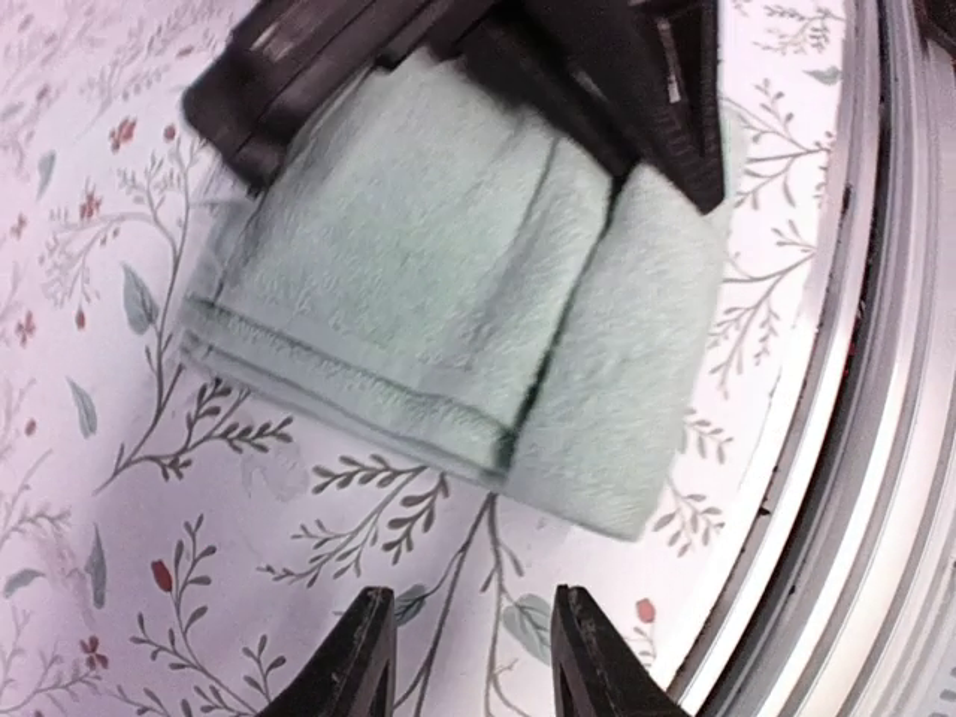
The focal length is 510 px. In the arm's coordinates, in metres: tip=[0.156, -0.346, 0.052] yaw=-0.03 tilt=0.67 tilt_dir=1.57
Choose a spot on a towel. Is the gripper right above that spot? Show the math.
Towel: pixel (442, 284)
Where the gripper would land: (479, 566)
Offset right in the image ≈ -0.009 m
Offset up in the image ≈ 0.077 m
Image right, in the arm's axes = (cos(yaw), sin(yaw)) = (cos(-0.03), sin(-0.03)) = (1.000, -0.030)
Image up, in the arm's axes = (-sin(yaw), cos(yaw)) = (0.030, 1.000)
Move = offset right · image right + offset up · image up = -0.009 · (1.000, -0.030) + 0.077 · (0.030, 1.000) = (-0.007, 0.077) m
Goal = tip + move = (0.156, -0.346) + (-0.007, 0.077) = (0.149, -0.269) m
Distance to move = √((-0.007)² + 0.077²) = 0.077 m
Lined up (within 0.02 m)? 0.077 ≥ 0.02, so no
